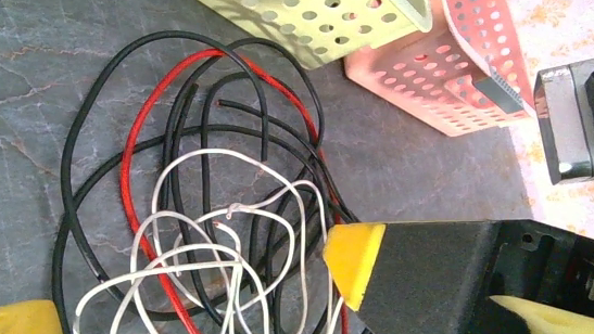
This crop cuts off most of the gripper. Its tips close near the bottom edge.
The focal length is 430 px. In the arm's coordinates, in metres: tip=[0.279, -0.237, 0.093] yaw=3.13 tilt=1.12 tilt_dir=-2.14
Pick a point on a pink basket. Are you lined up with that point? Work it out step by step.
Pink basket: at (429, 74)
Where the gripper would land, going straight down: (94, 331)
Offset right in the image ≈ 0.196 m
Offset up in the image ≈ 0.177 m
Image right, in the arm's axes = (cos(yaw), sin(yaw)) = (cos(3.13), sin(3.13)) = (-1.000, 0.012)
Image up, in the arm's axes = (-sin(yaw), cos(yaw)) = (-0.012, -1.000)
Move = offset right * image right + offset up * image up = 0.196 * (-1.000, 0.012) + 0.177 * (-0.012, -1.000) = (-0.198, -0.175) m
Goal = tip + move = (0.279, -0.237) + (-0.198, -0.175) = (0.081, -0.412) m
Length of the move = sqrt((-0.198)^2 + (-0.175)^2) = 0.264 m
Lined up (within 0.02 m)? 0.264 >= 0.02, so no
